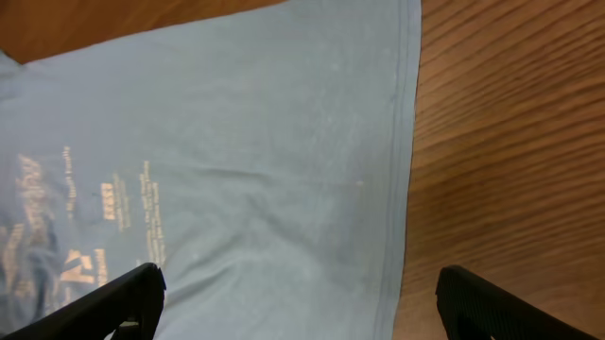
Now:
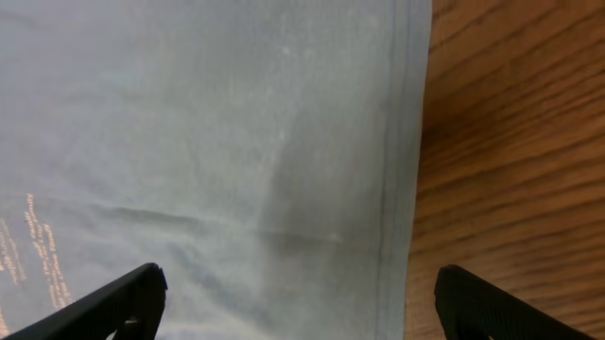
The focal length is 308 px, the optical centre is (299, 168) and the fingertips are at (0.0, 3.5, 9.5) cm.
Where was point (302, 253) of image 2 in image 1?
[337, 195]
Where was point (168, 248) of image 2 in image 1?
[244, 196]
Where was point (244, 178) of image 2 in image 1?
[302, 146]
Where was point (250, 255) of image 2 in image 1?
[301, 199]
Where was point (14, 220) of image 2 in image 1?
[130, 180]
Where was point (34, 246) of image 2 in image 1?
[142, 200]
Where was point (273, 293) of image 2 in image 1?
[316, 226]
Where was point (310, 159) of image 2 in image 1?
[347, 133]
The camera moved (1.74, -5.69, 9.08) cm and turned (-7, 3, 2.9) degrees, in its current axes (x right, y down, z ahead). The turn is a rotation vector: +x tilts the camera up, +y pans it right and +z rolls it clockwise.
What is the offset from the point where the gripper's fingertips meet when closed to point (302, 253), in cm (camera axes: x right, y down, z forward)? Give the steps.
In image 1: (337, 195)
Lens distortion: small
Without the rotation = (337, 195) rotated by (7, -3, -2.9) degrees = (321, 156)
Shift in y = 156 − 253 = -97 px
Pixels from centre = 156 − 168 = -12 px
Depth = (focal length × move down − pixels from centre × move ahead) / shift = (308 × (-5.69) − (-12) × 9.08) / (-97) = (-1752.52 − (-108.96)) / (-97) = -1643.56 / (-97) = 16.9 cm
Right of the camera = (x − centre x) × depth / focal length = (302 − 299) × 16.9 / 308 = 0.2 cm
Down from the camera = (y − centre y) × depth / focal length = (253 − 168) × 16.9 / 308 = 4.7 cm
From the fingertips = (right, down, depth) − fingertips = (0.2, 4.7, 16.9) − (0.0, 3.5, 9.5) = (0.2, 1.2, 7.4) cm
Between the fingers? no
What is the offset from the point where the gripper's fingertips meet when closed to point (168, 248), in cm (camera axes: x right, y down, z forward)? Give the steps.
In image 1: (244, 196)
Lens distortion: small
Without the rotation = (244, 196) rotated by (7, -3, -2.9) degrees = (228, 162)
Shift in y = 162 − 248 = -86 px
Pixels from centre = 162 − 168 = -6 px
Depth = (focal length × move down − pixels from centre × move ahead) / shift = (308 × (-5.69) − (-6) × 9.08) / (-86) = (-1752.52 − (-54.48)) / (-86) = -1698.04 / (-86) = 19.7 cm
Right of the camera = (x − centre x) × depth / focal length = (168 − 299) × 19.7 / 308 = -8.4 cm
Down from the camera = (y − centre y) × depth / focal length = (248 − 168) × 19.7 / 308 = 5.1 cm
From the fingertips = (right, down, depth) − fingertips = (-8.4, 5.1, 19.7) − (0.0, 3.5, 9.5) = (-8.4, 1.6, 10.2) cm
Between the fingers? no
